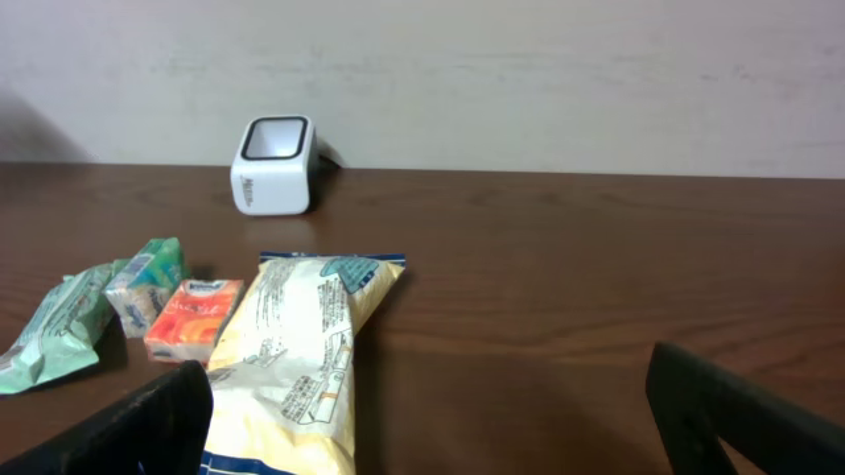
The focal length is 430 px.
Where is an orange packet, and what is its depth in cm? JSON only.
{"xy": [201, 305], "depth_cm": 32.9}
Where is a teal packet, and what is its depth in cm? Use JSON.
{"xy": [141, 288], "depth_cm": 32.3}
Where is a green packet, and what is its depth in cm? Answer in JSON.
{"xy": [50, 351], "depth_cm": 29.1}
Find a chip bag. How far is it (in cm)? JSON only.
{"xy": [280, 364], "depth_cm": 26.2}
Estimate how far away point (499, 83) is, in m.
0.547
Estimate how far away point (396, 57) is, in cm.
54.3
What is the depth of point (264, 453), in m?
0.206
